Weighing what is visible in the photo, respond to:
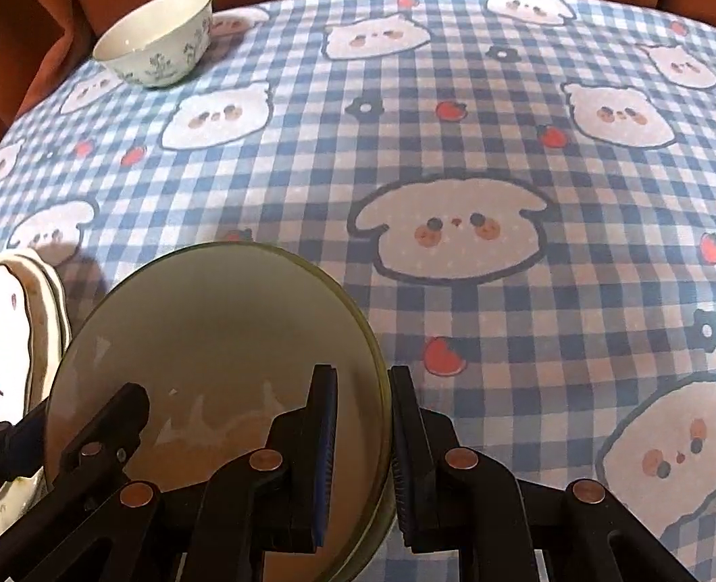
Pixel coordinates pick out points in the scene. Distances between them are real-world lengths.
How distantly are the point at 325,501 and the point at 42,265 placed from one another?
0.852 ft

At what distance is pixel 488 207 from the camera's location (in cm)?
24.3

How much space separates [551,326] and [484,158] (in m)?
0.12

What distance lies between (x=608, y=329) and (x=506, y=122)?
16.4 centimetres

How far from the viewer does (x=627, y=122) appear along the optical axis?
10.41 inches

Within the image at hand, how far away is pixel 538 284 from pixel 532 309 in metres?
0.01

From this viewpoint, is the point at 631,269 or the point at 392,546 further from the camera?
the point at 631,269

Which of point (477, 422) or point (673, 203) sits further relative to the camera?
point (673, 203)

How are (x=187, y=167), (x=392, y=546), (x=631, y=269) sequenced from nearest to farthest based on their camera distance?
1. (x=392, y=546)
2. (x=631, y=269)
3. (x=187, y=167)

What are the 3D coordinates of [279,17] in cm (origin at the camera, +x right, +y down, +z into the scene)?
(-8.7, -30.0, 38.1)

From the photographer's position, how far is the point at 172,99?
1.100 ft

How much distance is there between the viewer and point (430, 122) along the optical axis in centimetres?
28.0

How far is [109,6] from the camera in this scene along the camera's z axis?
35.9cm

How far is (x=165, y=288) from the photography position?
0.481 feet

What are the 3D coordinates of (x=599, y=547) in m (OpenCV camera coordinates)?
(0.041, 0.044, 0.052)

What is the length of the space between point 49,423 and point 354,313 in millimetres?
118

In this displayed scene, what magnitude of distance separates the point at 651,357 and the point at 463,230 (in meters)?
0.14

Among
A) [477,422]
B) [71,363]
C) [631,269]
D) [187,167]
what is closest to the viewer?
[71,363]

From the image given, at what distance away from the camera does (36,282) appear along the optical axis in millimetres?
208

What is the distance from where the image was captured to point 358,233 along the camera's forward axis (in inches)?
9.65

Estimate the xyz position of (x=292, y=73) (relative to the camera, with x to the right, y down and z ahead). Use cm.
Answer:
(-5.7, -18.9, 32.5)

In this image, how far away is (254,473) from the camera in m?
0.07

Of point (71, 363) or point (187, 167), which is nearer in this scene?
point (71, 363)
